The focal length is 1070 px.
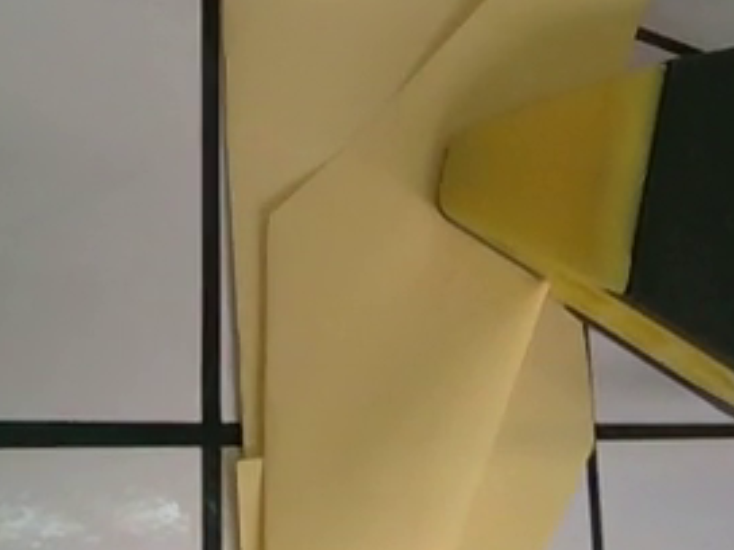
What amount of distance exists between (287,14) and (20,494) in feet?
0.325

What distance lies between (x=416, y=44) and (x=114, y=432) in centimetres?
10.4

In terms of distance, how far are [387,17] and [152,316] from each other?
84 mm

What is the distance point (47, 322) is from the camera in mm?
156

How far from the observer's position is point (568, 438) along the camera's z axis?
23.4cm

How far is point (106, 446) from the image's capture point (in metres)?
0.160

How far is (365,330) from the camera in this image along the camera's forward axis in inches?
7.68

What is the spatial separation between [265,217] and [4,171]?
0.161 feet

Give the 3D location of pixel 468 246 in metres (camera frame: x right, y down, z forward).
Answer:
(0.019, -0.006, 0.209)

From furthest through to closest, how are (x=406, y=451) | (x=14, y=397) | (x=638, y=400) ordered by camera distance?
1. (x=638, y=400)
2. (x=406, y=451)
3. (x=14, y=397)

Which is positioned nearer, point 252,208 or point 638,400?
point 252,208

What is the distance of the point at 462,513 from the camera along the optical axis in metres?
0.207

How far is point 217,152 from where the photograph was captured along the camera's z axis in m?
0.182

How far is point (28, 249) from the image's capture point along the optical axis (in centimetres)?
15.6

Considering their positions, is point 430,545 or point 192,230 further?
point 430,545

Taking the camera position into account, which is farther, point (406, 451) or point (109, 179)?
point (406, 451)

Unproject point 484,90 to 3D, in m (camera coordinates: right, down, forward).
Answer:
(0.023, -0.036, 0.212)

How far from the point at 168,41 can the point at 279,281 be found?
4.5 cm

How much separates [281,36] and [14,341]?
7.7 centimetres

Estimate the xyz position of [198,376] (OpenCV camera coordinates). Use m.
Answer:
(-0.028, 0.016, 0.173)

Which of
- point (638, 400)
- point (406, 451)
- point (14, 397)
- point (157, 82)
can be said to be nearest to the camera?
point (14, 397)

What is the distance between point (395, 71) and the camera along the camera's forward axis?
21.4cm

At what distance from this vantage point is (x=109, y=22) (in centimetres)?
17.1
